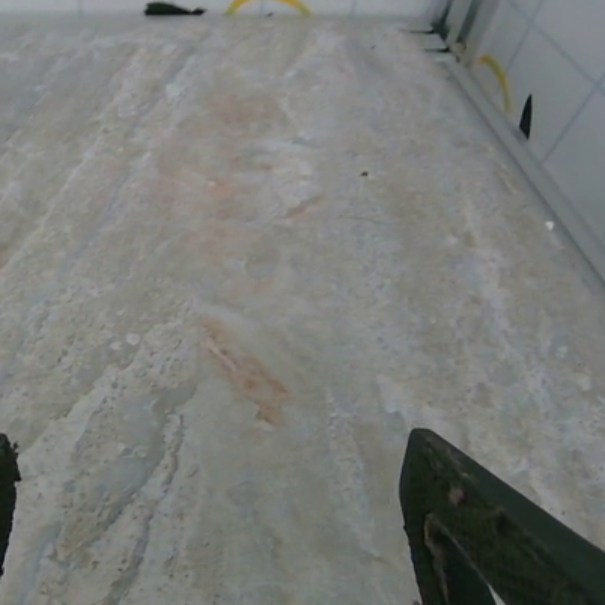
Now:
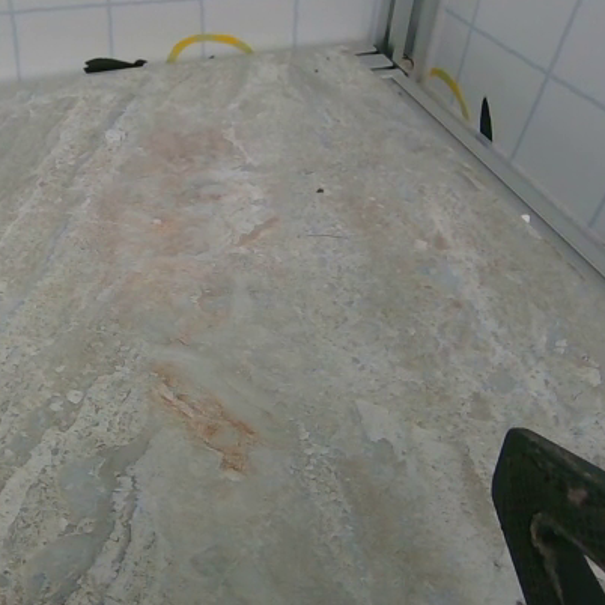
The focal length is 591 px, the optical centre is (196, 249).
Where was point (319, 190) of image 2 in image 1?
[364, 173]
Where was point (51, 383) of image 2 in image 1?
[112, 324]
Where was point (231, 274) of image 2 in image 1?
[276, 245]
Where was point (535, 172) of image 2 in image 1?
[564, 176]
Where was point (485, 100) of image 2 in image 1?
[530, 97]
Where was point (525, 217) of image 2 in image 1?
[549, 224]
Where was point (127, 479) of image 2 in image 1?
[176, 417]
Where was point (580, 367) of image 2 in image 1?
[574, 373]
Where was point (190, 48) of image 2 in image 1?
[250, 3]
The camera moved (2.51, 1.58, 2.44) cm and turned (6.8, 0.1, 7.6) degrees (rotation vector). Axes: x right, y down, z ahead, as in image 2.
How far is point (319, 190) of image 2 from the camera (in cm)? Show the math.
Same point in image 1: (364, 173)
Lens distortion: small
Without the rotation = (364, 173) rotated by (-6.8, -0.1, -7.6) degrees = (354, 222)
Disparity in x = 354 - 319 = 35 px
Pixels from centre = 354 - 196 = 158 px
Depth = (focal length · move right - pixels from centre · move ahead) / disparity = (591 · 2.51 - 158 · 2.44) / 35 = (1483.41 - 385.52) / 35 = 1097.89 / 35 = 31.4 cm
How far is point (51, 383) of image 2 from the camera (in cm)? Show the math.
Same point in image 1: (112, 324)
Lens distortion: small
Without the rotation = (112, 324) rotated by (-6.8, -0.1, -7.6) degrees = (125, 407)
Disparity in x = 125 - 51 = 74 px
Pixels from centre = 125 - 196 = -71 px
Depth = (focal length · move right - pixels from centre · move ahead) / disparity = (591 · 2.51 - (-71) · 2.44) / 74 = (1483.41 - (-173.24)) / 74 = 1656.65 / 74 = 22.4 cm
